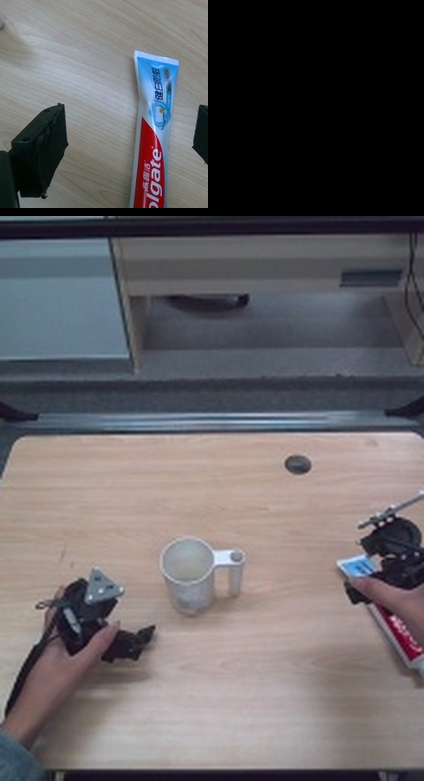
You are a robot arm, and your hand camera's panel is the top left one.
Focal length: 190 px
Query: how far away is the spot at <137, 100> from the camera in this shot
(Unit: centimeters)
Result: About 22.2 cm
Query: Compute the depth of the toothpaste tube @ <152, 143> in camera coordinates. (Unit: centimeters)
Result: About 19.1 cm
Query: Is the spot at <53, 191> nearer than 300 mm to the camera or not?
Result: Yes
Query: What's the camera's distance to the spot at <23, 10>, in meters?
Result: About 0.234 m
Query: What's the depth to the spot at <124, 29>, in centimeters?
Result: About 23.5 cm
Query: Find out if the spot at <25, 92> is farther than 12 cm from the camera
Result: Yes
